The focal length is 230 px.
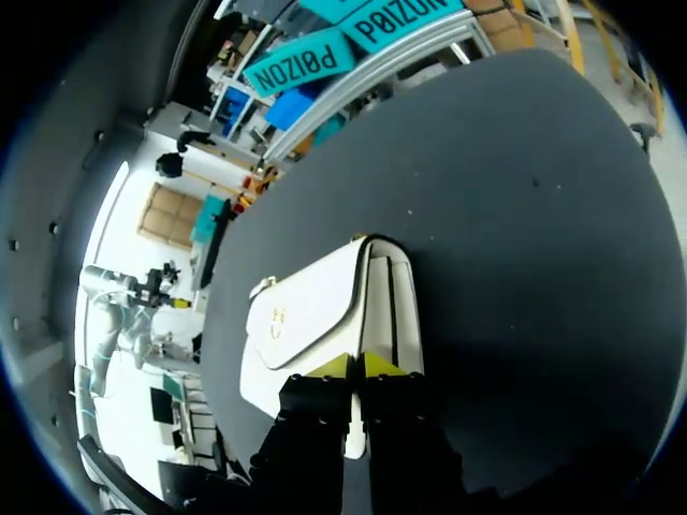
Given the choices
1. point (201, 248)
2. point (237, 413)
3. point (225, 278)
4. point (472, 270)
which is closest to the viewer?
point (472, 270)

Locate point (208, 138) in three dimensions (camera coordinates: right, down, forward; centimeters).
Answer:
(-220.4, -192.1, 248.8)

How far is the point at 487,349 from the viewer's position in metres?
0.116

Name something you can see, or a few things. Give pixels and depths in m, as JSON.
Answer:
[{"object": "bag", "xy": [323, 311], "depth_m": 0.148}]

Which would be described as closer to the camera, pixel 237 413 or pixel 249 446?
pixel 249 446

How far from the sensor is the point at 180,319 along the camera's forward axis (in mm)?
2366

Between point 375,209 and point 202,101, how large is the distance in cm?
428.5

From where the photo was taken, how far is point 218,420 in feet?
1.466

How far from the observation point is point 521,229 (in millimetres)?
119

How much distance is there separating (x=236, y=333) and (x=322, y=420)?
456 millimetres

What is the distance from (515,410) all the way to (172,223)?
3.656 metres

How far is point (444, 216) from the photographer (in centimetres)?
16.7

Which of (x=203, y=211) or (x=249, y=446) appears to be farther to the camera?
(x=203, y=211)

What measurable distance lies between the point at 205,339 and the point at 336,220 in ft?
2.651

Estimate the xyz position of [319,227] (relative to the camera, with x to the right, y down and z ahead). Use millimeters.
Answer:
(-48, -52, 298)

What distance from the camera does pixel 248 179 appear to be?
3.245 metres

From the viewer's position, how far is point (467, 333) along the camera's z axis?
129 millimetres

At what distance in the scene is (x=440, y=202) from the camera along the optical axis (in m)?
0.173
